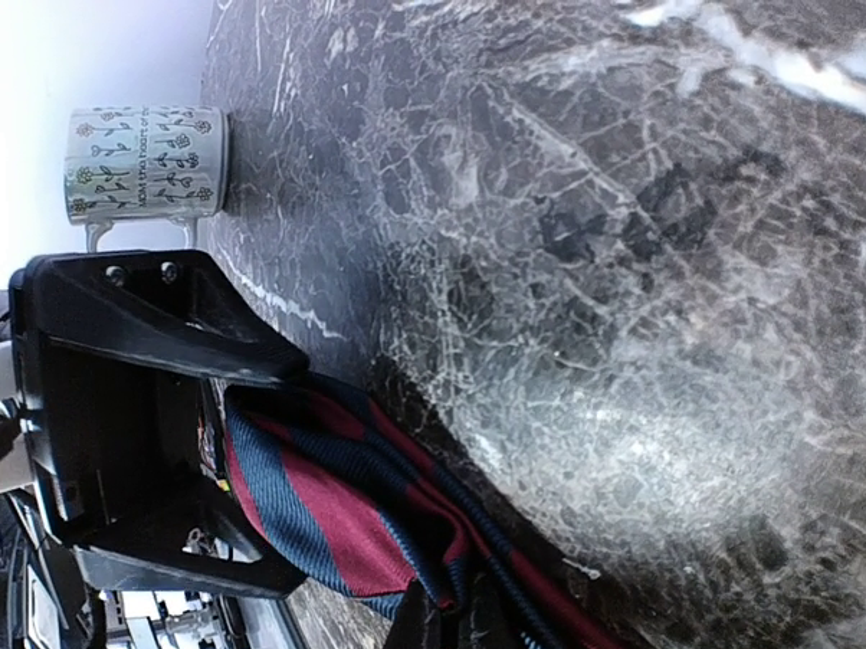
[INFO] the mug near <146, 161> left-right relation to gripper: Left
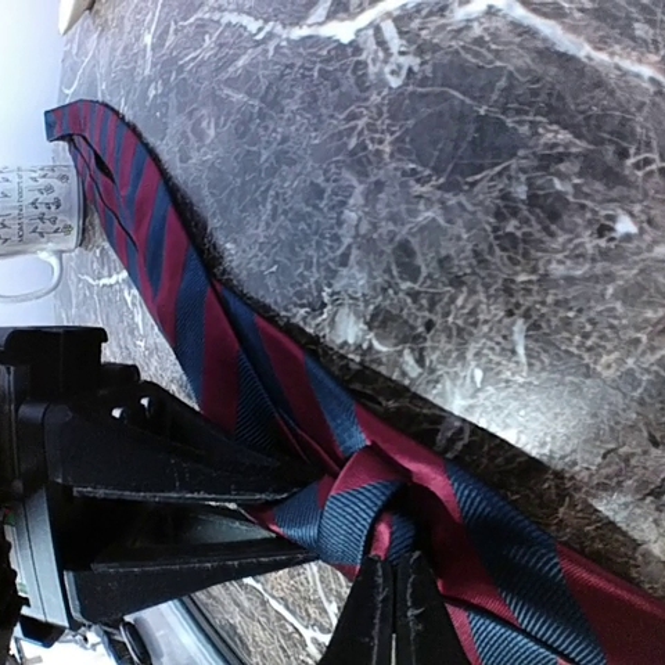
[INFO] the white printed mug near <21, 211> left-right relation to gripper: Left
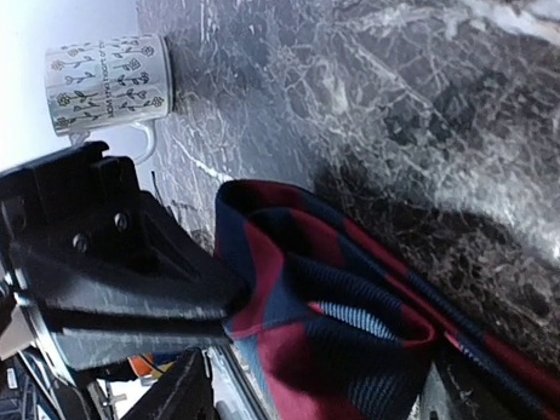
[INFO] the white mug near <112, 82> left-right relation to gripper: Left
